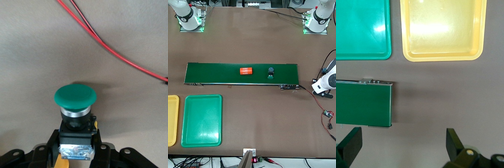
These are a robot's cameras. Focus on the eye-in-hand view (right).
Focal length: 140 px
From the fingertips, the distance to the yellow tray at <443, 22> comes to 41.5 cm.
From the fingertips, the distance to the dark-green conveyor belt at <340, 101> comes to 40.0 cm.
